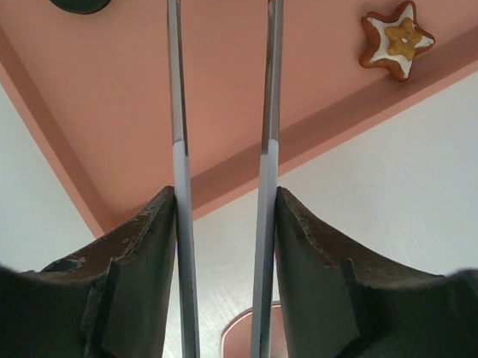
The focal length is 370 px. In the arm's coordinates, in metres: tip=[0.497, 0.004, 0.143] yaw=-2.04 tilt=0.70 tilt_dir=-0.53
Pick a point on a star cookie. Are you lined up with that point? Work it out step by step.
Star cookie: at (399, 41)
Going straight down, the gripper lands at: (218, 146)
Offset right in the picture ≈ 0.115 m
Offset up in the picture ≈ 0.071 m
Picture right, in the arm's axes = (cos(yaw), sin(yaw)) = (cos(-2.04), sin(-2.04)) = (-0.452, -0.892)
Picture up, in the arm's axes = (-sin(yaw), cos(yaw)) = (0.892, -0.452)
Move = offset right × picture right + offset up × picture up = 0.115 × (-0.452, -0.892) + 0.071 × (0.892, -0.452) = (0.011, -0.135) m
New position = tip + move = (0.497, 0.004) + (0.011, -0.135) = (0.508, -0.131) m
Length of the move = √(0.011² + (-0.135)²) = 0.135 m
Lined up (within 0.02 m)? 0.135 ≥ 0.02, so no
